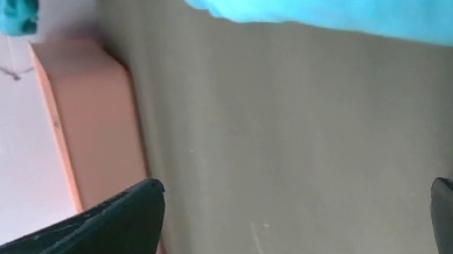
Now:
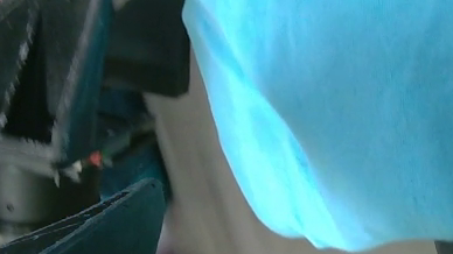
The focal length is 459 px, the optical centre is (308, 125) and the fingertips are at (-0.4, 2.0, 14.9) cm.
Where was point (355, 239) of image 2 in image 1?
[240, 8]
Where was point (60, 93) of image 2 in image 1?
out of view
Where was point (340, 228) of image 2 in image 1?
out of view
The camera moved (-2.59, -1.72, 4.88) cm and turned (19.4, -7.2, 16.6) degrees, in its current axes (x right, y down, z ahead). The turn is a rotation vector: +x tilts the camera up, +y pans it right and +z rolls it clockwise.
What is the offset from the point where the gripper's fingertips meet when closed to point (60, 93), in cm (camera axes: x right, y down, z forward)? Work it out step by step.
Same point in image 1: out of view, so can't triangulate
Depth ≈ 16.8 cm
Right of the camera = (x - centre x) * depth / focal length = (60 - 308) * 16.8 / 459 = -9.1 cm
Down from the camera = (y - centre y) * depth / focal length = (93 - 125) * 16.8 / 459 = -1.2 cm
From the fingertips = (right, down, depth) - fingertips = (-9.1, -1.2, 16.8) - (-0.4, 2.0, 14.9) = (-8.7, -3.2, 1.9) cm
Between the fingers? no
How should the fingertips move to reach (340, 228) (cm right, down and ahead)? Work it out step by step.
Same point in image 1: out of view, so can't triangulate
Depth ≈ 15.4 cm
Right of the camera = (x - centre x) * depth / focal length = (340 - 308) * 15.4 / 459 = 1.1 cm
Down from the camera = (y - centre y) * depth / focal length = (228 - 125) * 15.4 / 459 = 3.5 cm
From the fingertips = (right, down, depth) - fingertips = (1.1, 3.5, 15.4) - (-0.4, 2.0, 14.9) = (1.5, 1.5, 0.5) cm
Between the fingers? maybe
